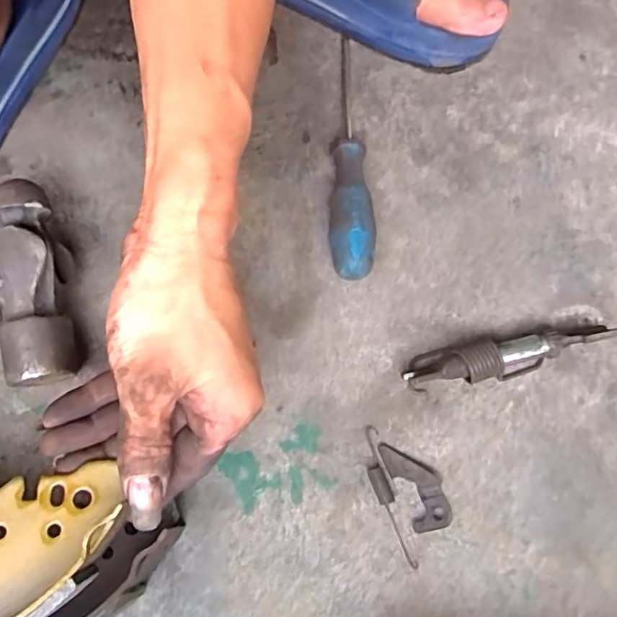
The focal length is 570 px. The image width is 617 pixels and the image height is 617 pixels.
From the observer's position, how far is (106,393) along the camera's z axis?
0.28m

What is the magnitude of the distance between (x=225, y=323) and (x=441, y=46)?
282 millimetres

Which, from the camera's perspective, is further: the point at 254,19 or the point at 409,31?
the point at 409,31

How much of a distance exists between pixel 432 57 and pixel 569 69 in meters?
0.11

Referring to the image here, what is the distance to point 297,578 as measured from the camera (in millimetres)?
303

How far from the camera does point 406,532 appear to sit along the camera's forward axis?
0.31m

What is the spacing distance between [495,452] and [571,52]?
31.1cm

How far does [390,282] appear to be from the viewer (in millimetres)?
361

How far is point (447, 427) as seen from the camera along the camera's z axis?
13.00 inches

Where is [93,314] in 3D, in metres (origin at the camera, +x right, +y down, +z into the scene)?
(-0.134, 0.004, 0.352)

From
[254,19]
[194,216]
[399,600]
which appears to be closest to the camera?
[194,216]

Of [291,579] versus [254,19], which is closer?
[254,19]

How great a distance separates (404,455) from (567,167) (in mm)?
232

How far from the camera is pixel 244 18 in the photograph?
0.875ft

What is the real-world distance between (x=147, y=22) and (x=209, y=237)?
116mm

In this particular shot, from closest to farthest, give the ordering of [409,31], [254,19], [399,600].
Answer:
[254,19] → [399,600] → [409,31]

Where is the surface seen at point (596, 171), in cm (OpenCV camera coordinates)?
(19.9, -9.4, 39.1)

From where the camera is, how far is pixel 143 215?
0.847 ft

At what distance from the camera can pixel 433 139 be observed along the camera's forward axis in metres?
0.40

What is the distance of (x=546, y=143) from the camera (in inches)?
15.72

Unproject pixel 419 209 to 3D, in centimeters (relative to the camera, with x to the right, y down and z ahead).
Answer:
(7.5, -6.7, 38.2)

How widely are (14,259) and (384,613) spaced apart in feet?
0.91

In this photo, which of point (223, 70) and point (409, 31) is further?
point (409, 31)
